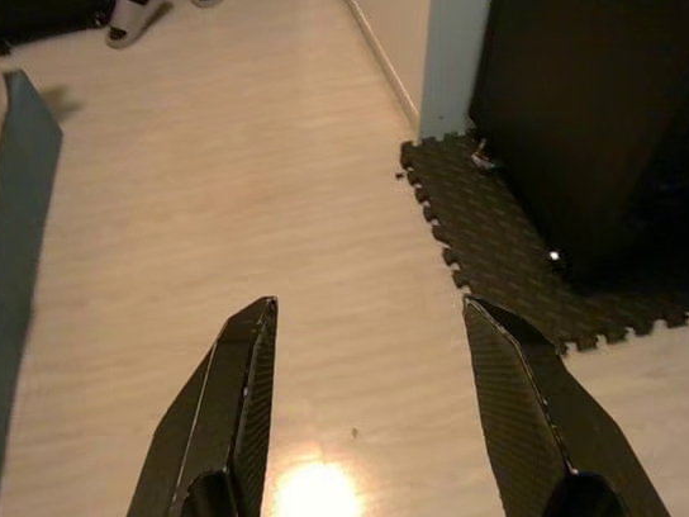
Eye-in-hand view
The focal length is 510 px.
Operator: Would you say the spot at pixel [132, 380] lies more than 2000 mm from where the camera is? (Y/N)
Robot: N
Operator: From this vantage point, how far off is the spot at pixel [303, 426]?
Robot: ~856 mm
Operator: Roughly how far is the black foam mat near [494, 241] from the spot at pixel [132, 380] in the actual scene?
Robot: ~711 mm
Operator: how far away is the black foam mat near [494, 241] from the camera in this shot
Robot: ~1014 mm
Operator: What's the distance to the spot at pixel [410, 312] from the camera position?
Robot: ~961 mm
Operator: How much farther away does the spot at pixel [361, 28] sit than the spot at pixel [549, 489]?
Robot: ~1418 mm
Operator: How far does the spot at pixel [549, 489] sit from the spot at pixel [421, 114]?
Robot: ~1130 mm
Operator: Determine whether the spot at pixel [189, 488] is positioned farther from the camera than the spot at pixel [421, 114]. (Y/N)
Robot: N
